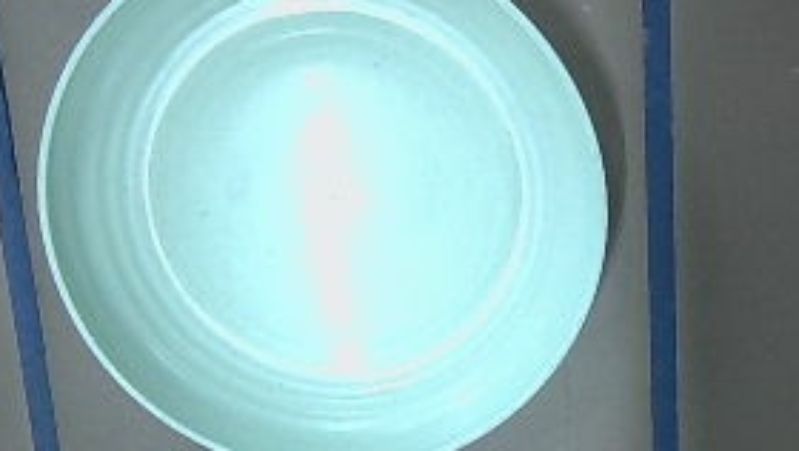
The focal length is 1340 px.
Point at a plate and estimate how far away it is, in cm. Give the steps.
Pixel: (326, 201)
Endpoints: (129, 391), (514, 6)
Span in pixels = √((514 − 129)² + (391 − 6)²) = 544 px
True span ≈ 19.6 cm
Depth = focal length × true span ÷ span in pixels = 1340 × 19.6 ÷ 544 = 48.3 cm
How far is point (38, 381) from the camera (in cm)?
50.8
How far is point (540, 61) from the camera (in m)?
0.449
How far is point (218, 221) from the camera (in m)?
0.481
